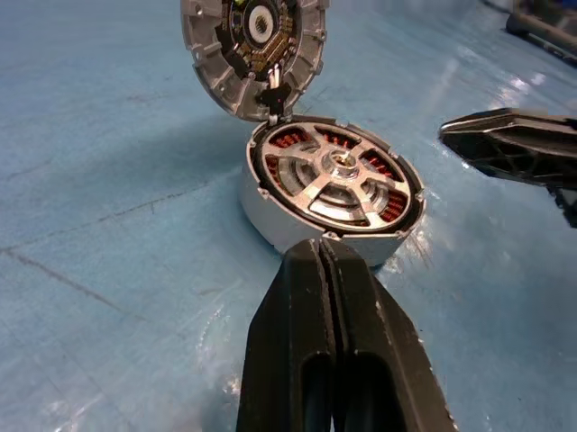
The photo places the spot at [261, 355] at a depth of 6.3 cm.
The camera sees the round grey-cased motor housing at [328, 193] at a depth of 17.2 cm.
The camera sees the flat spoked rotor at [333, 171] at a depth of 18.0 cm.
